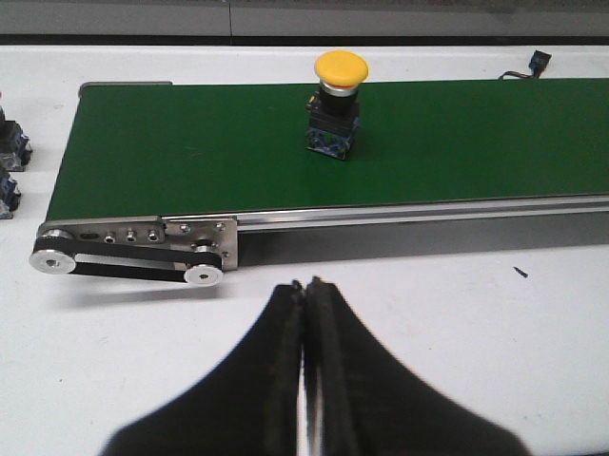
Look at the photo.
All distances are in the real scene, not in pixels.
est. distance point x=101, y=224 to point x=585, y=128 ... 40.7 cm
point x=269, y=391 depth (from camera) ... 6.9 cm
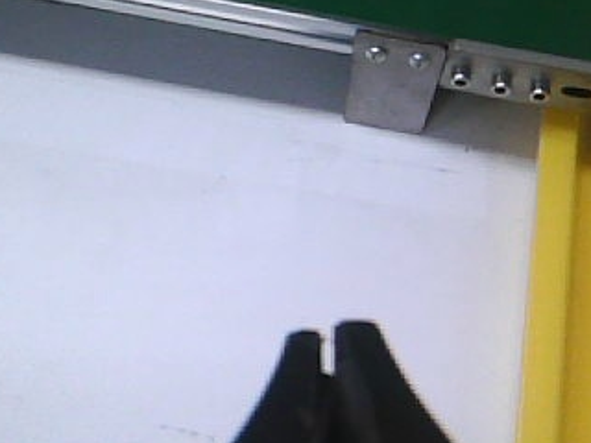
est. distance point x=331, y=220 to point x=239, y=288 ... 4.5 cm
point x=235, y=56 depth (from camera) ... 38.9 cm
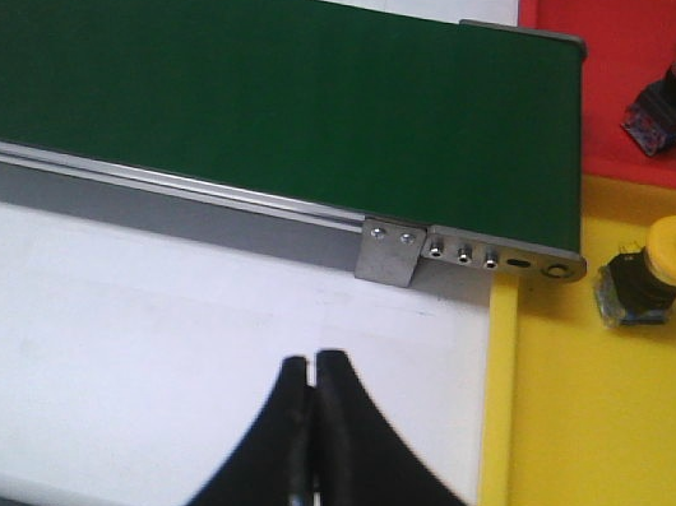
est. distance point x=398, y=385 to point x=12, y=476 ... 20.6 cm
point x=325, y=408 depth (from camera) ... 9.3 cm
